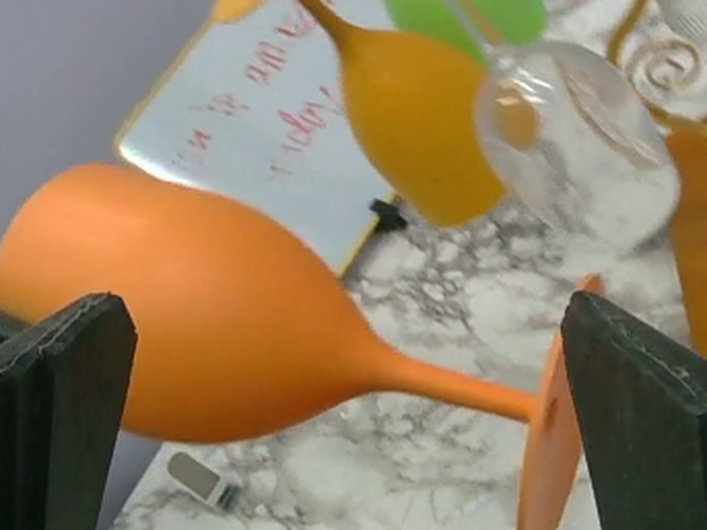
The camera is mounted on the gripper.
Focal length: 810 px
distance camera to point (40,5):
86.4 centimetres
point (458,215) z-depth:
43.7 centimetres
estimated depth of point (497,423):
58.0 centimetres
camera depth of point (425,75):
39.6 centimetres
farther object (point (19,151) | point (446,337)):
point (19,151)
